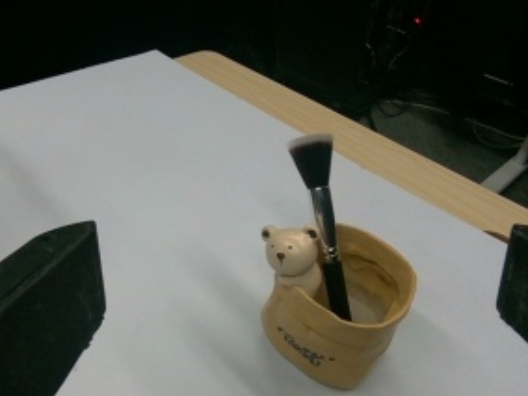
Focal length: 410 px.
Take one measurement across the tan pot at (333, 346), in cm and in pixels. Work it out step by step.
Actual size ≈ 9.2 cm
Opposite edges: (295, 363), (387, 244)
Size in the image = √((387 - 295)² + (363 - 244)²) = 150 px
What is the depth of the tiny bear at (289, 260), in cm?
21.0
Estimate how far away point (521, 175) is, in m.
1.52
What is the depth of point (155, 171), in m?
0.41
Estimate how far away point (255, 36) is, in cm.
148.9
